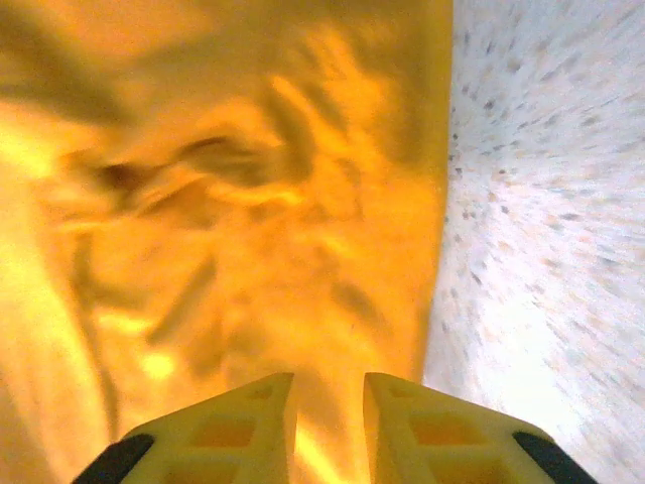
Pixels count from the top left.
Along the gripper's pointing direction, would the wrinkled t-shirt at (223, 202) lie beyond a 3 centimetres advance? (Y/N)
Y
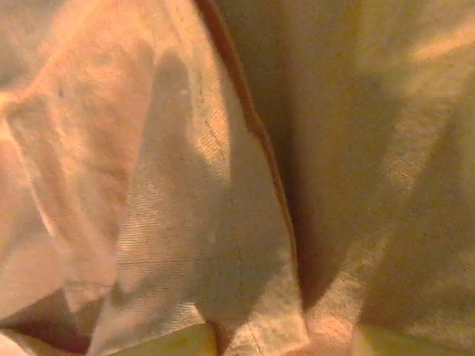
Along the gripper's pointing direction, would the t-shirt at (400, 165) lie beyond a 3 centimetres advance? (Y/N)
N
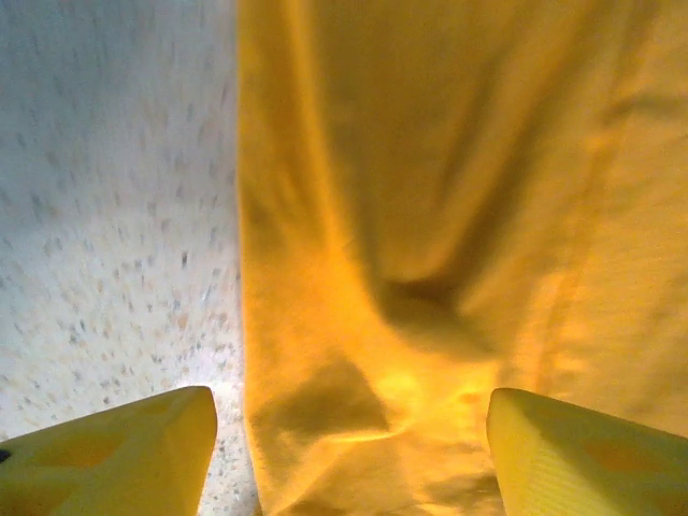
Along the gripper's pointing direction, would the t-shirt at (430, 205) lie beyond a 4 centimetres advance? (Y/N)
Y
